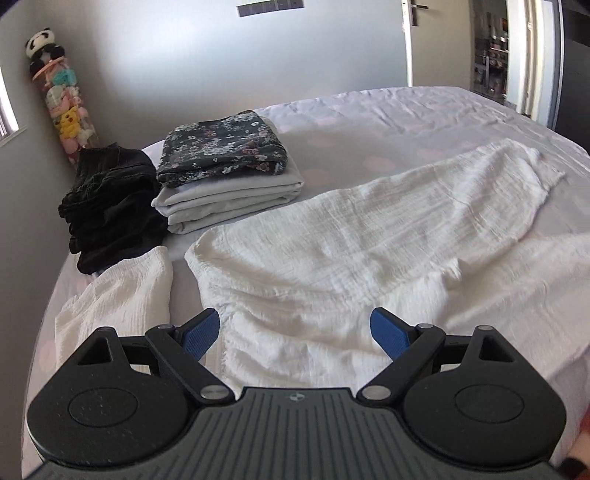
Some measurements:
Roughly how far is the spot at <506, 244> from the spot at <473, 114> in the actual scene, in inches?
Around 29.5 in
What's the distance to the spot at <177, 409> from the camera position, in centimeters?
Around 5.1 cm
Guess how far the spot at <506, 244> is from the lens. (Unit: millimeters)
Around 361 mm
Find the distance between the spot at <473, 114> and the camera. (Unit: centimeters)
Around 80.7 cm
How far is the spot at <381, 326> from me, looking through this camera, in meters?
Around 0.125 m
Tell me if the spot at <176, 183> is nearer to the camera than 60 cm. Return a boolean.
True
